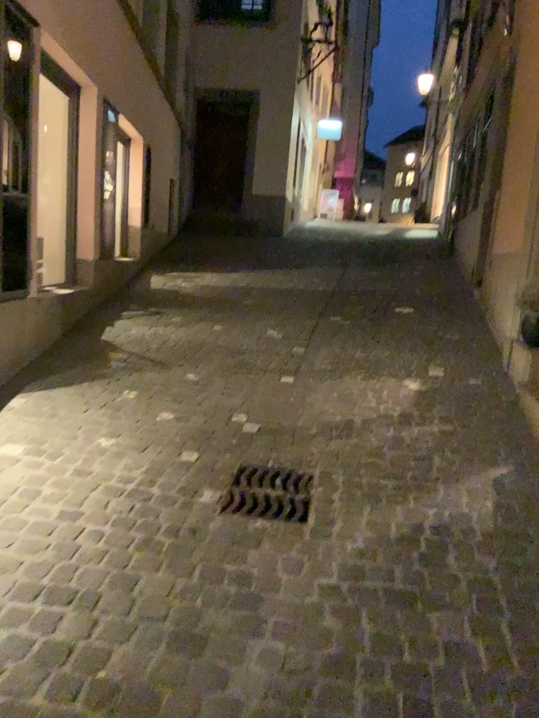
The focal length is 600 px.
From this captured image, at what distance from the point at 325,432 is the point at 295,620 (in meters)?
1.52

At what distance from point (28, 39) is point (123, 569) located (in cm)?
320

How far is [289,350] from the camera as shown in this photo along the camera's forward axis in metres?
4.63

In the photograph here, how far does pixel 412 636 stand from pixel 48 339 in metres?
3.25

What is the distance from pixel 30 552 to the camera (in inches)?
81.7

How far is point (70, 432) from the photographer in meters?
3.04

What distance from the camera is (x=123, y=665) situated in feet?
5.34

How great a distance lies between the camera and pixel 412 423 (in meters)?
3.38

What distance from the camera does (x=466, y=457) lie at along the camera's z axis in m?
2.97

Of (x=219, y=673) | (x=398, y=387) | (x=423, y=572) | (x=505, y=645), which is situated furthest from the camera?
(x=398, y=387)

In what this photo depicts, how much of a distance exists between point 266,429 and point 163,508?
99cm

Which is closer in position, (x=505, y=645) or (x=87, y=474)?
(x=505, y=645)

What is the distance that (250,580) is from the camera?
6.63ft

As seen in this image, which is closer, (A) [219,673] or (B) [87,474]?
(A) [219,673]

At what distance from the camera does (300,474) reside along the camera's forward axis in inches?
112

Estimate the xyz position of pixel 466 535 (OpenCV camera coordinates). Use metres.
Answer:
(0.77, 0.72, 2.32)

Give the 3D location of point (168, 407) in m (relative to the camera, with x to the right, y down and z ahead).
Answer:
(-0.58, 0.32, 3.48)

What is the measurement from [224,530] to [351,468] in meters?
0.82

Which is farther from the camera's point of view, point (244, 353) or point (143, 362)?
point (244, 353)

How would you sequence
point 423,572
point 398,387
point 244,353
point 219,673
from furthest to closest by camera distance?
point 244,353, point 398,387, point 423,572, point 219,673

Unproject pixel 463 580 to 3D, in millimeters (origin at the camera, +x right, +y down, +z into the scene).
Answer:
(670, 790, 2057)

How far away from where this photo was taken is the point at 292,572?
2.08 meters

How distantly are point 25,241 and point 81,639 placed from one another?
100 inches
